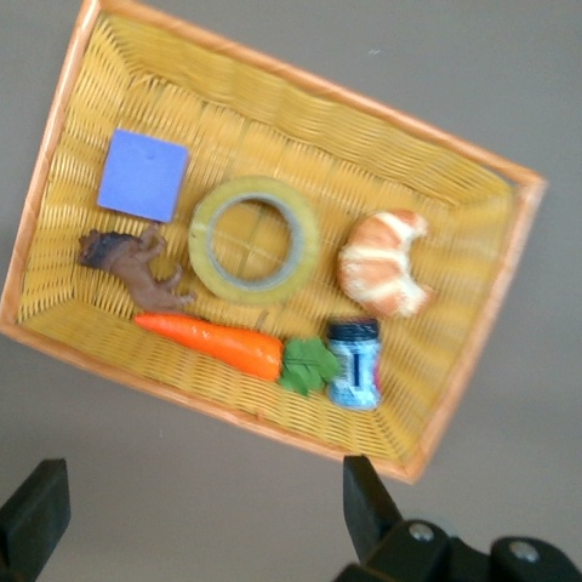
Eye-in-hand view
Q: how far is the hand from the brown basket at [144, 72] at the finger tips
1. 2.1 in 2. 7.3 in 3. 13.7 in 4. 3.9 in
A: 3
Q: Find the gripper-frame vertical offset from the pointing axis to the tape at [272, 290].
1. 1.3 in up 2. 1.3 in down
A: 1
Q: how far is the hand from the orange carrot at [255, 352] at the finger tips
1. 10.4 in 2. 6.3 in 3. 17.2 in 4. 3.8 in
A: 1
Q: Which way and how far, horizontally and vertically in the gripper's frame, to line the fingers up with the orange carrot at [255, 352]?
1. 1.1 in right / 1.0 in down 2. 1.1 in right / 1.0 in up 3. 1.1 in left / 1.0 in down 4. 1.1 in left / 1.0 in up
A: 1
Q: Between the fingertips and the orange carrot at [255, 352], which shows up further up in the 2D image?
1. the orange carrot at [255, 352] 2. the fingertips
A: 1
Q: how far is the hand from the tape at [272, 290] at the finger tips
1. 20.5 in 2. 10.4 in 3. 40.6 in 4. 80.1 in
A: 2
